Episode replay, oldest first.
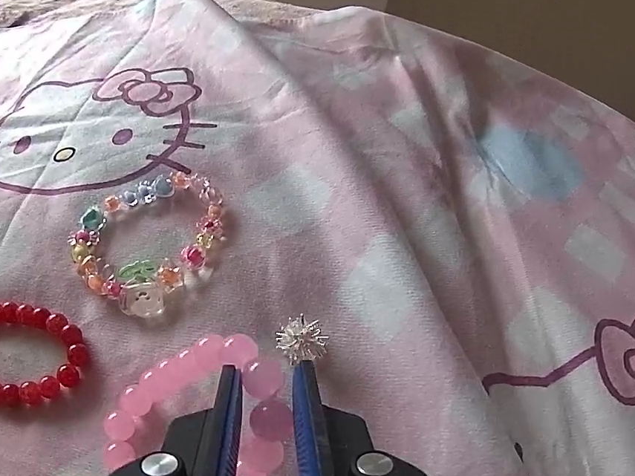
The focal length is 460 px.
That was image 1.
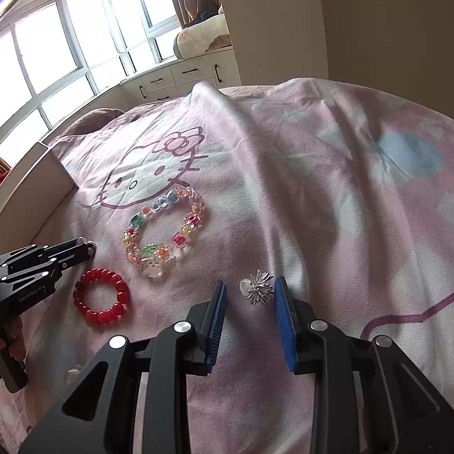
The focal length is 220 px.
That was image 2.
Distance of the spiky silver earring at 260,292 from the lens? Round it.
The z-distance from the camera to the spiky silver earring at 260,292 is 0.12 m.
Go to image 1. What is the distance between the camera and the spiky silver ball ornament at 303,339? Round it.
The camera sees the spiky silver ball ornament at 303,339 at a depth of 0.18 m.
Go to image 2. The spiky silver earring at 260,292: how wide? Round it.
The spiky silver earring at 260,292 is roughly 0.02 m across.
